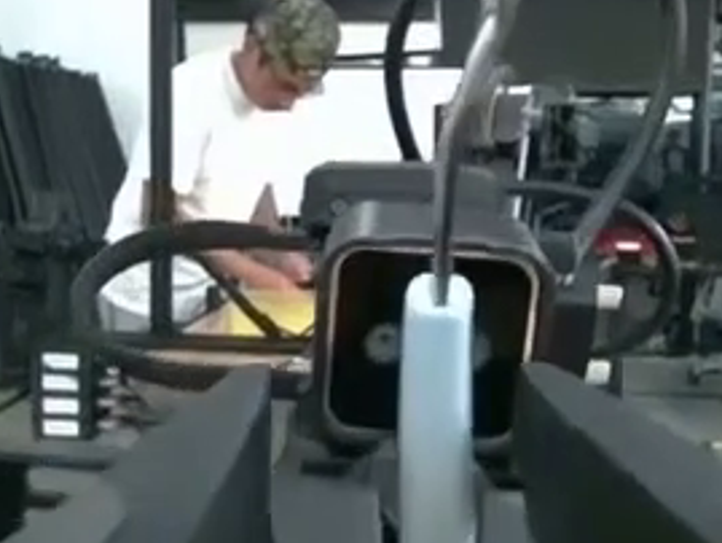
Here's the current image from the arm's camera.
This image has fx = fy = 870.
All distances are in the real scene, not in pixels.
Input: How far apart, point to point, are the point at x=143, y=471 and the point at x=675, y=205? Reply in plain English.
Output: Approximately 152.1 inches.
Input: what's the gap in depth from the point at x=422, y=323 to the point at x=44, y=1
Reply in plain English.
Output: Approximately 165.9 inches.
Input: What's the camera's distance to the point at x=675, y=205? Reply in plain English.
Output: Looks like 145.2 inches.
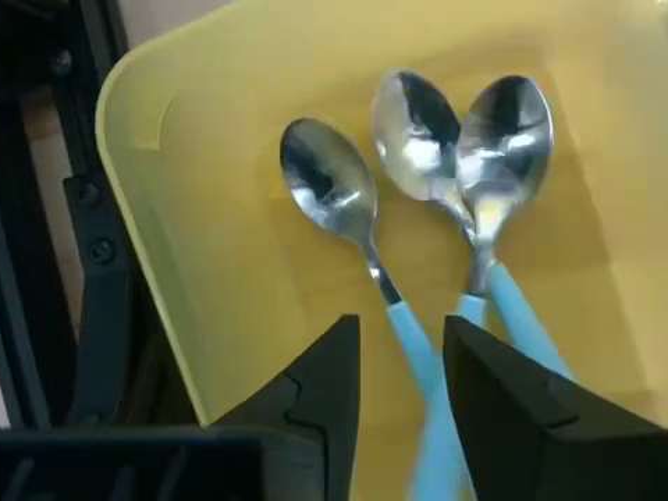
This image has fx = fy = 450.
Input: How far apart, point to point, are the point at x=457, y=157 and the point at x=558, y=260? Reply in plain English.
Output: Approximately 2.0 inches.
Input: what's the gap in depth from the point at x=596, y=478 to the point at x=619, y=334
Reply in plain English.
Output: Approximately 3.9 inches.
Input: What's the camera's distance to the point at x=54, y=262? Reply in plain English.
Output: Looks like 7.5 inches.
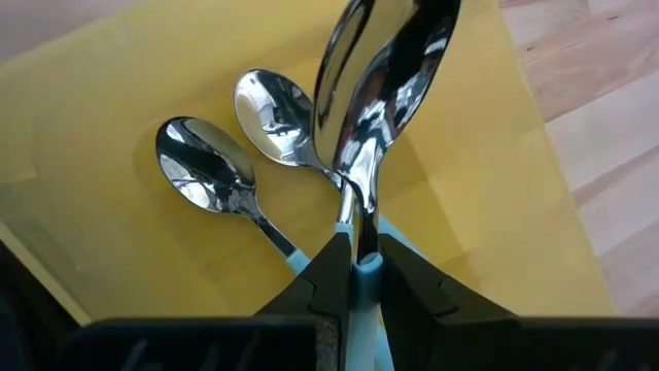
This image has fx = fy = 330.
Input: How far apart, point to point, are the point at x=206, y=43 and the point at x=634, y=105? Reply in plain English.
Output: Approximately 9.2 inches.
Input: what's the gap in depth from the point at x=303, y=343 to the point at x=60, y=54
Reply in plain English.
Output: Approximately 3.2 inches.
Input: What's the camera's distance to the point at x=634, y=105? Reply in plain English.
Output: Looks like 7.5 inches.
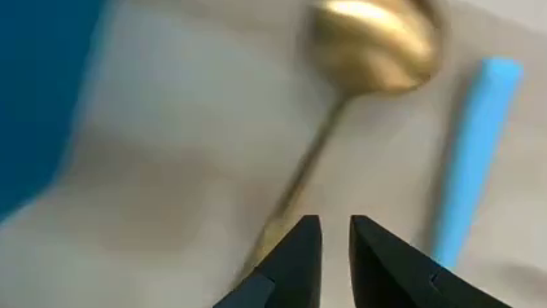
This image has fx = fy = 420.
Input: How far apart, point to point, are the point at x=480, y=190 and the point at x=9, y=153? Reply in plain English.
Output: Approximately 6.9 inches.
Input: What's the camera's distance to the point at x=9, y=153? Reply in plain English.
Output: Looks like 6.2 inches.
